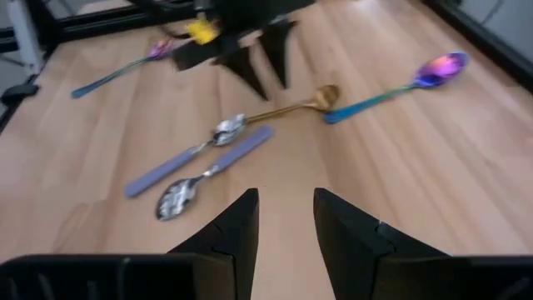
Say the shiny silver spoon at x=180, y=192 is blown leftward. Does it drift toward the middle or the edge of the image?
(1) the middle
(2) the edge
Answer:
2
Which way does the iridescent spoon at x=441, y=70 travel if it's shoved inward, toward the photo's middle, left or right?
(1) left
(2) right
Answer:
1
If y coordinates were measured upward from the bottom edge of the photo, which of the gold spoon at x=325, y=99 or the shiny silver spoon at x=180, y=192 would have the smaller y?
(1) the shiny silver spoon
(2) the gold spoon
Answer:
1
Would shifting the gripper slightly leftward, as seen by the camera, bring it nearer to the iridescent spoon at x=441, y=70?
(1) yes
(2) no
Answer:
2
